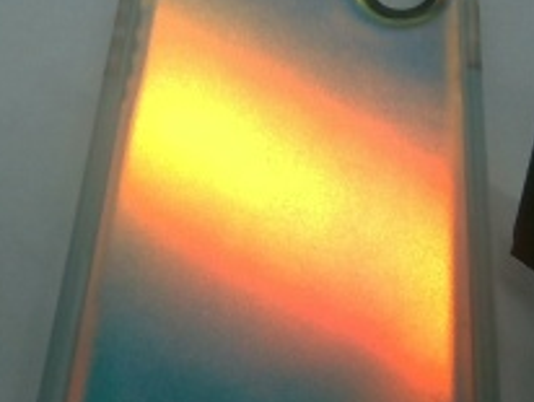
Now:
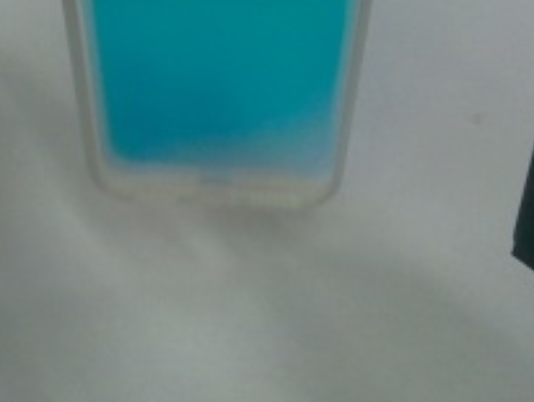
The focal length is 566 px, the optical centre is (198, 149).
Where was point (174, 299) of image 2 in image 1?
out of view
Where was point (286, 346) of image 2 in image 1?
out of view
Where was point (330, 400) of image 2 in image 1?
out of view
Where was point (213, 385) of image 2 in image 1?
out of view
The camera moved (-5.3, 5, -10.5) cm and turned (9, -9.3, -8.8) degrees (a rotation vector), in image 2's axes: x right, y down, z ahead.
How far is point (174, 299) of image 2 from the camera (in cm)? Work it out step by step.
In image 1: out of view, so can't triangulate
Depth by eye ~ 18.9 cm
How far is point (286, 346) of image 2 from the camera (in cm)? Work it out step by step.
In image 1: out of view, so can't triangulate
Depth by eye ~ 17.2 cm
